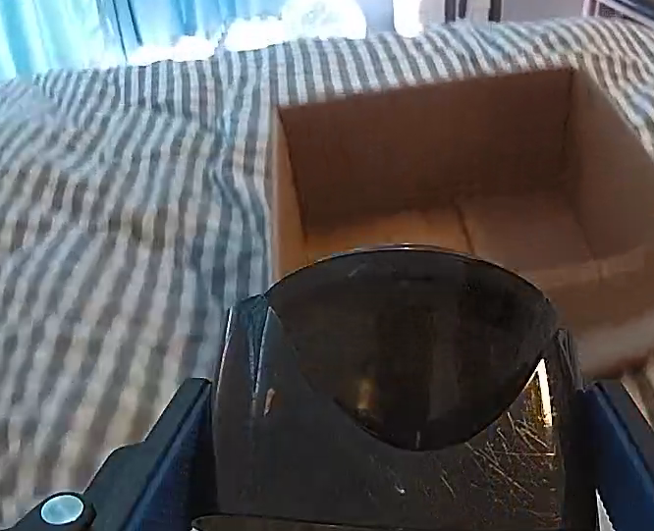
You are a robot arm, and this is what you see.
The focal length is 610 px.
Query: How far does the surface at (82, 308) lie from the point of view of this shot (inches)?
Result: The surface at (82, 308) sits about 13.6 inches away.
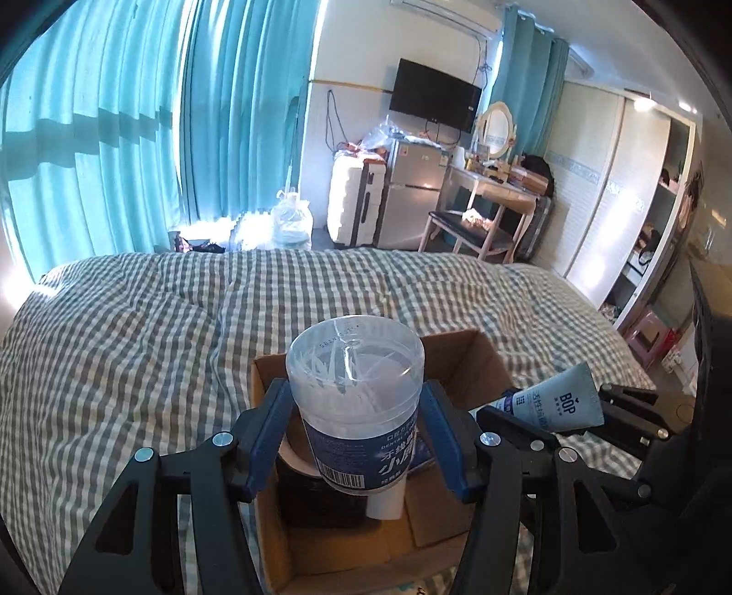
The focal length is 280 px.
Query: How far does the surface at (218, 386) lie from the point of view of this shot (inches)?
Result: The surface at (218, 386) sits about 11.4 inches away.
